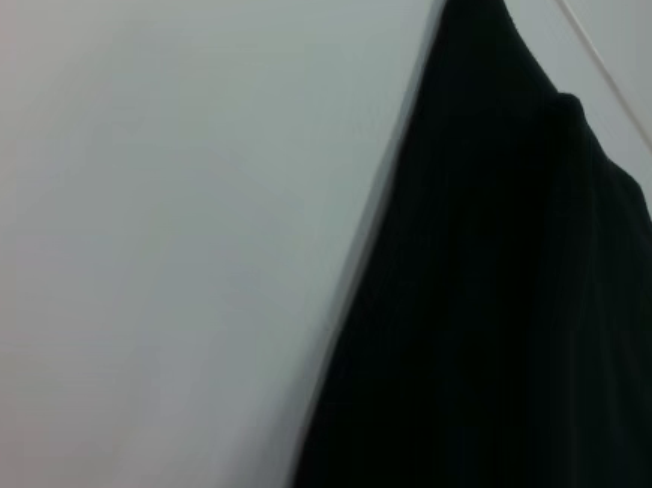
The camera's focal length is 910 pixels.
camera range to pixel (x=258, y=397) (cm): 19.3
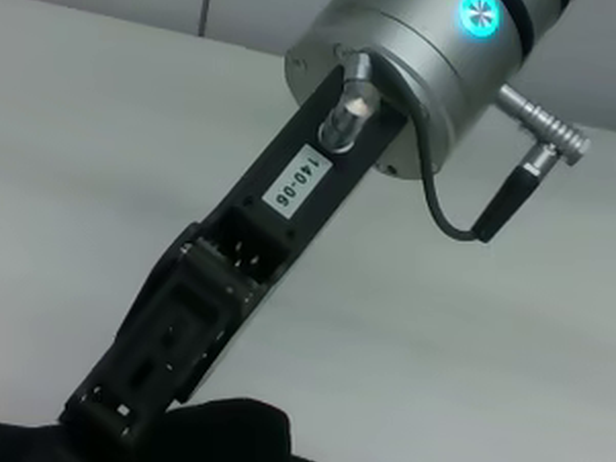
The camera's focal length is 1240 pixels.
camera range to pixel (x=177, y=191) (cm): 59.4
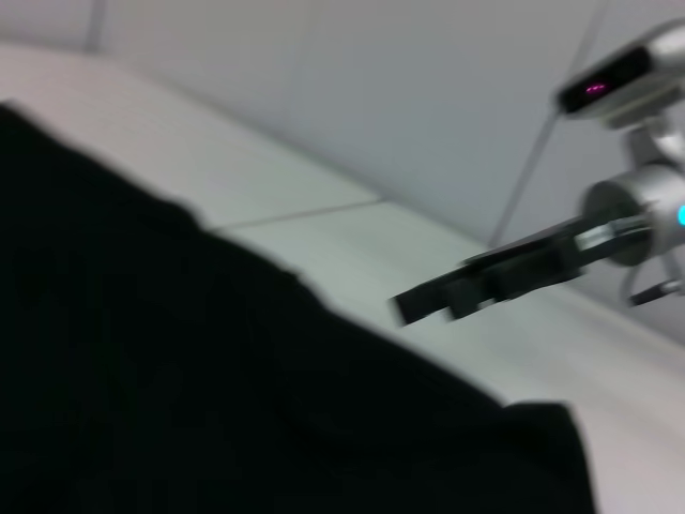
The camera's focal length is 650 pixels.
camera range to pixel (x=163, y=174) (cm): 69.4
